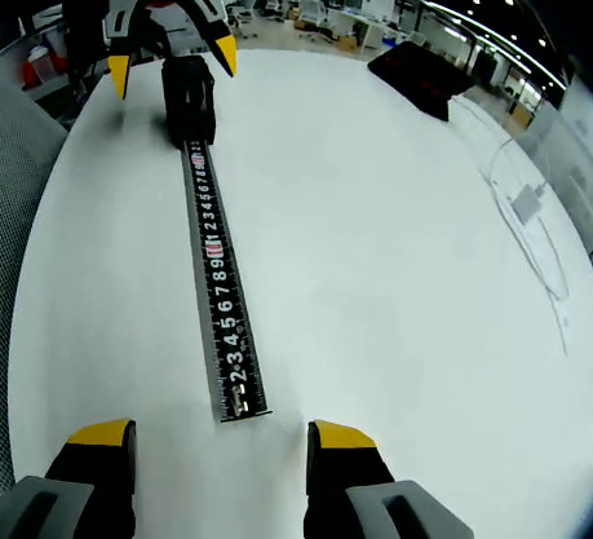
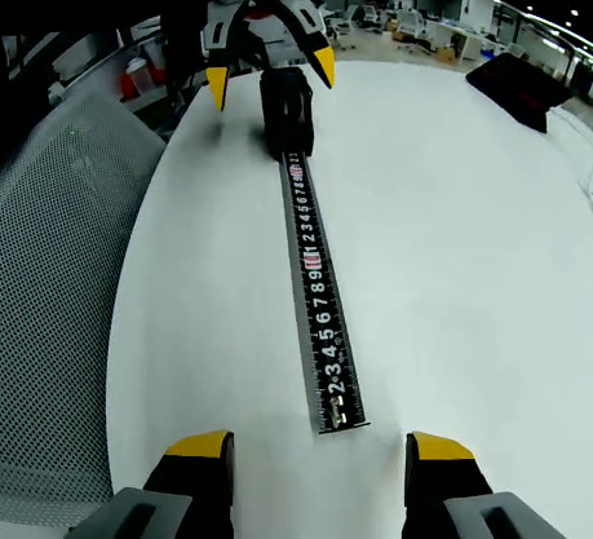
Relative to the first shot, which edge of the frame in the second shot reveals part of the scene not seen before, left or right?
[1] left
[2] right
1
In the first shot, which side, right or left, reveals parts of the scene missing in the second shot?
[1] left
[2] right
2
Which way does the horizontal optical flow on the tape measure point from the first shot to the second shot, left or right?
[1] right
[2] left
1
